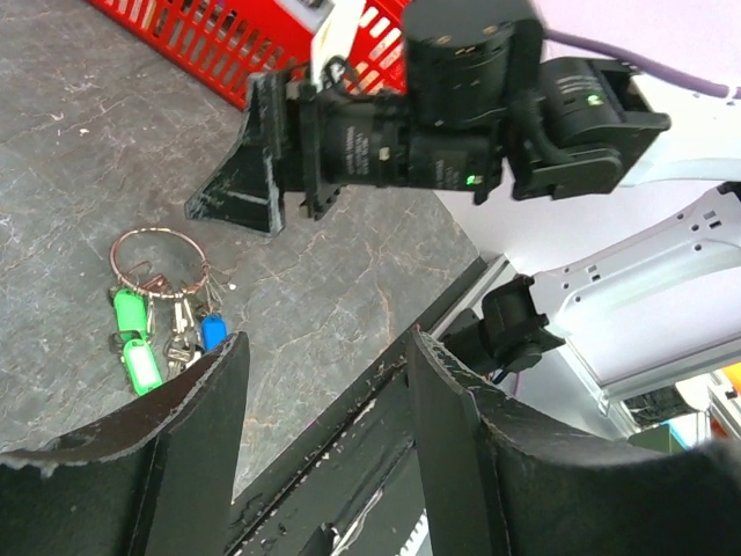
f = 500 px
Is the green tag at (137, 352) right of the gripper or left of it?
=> left
